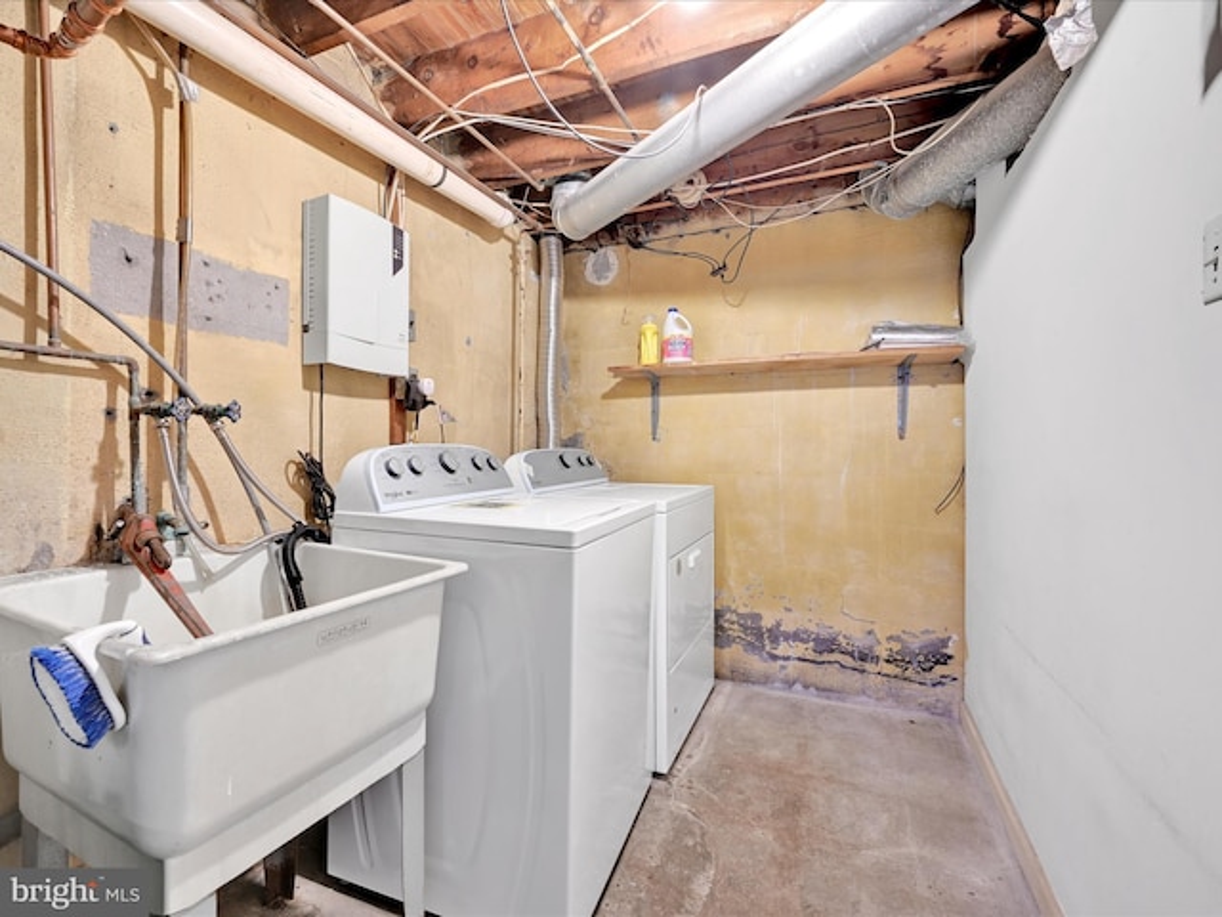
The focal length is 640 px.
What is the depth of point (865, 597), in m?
2.444
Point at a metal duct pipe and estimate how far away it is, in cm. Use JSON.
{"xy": [548, 339], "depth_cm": 275.9}
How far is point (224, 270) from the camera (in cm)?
155.4
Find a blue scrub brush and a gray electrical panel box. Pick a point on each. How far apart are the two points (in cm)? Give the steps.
Blue scrub brush: at (83, 682), depth ≈ 86.9 cm
Gray electrical panel box: at (354, 287), depth ≈ 178.3 cm
Difference across the image ≈ 78.1 cm
Depth difference = 178.3 − 86.9 = 91.4 cm
Total distance = √(difference across the image² + depth difference²) = √(78.1² + 91.4²) = 120.2 cm
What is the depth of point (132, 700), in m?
0.887
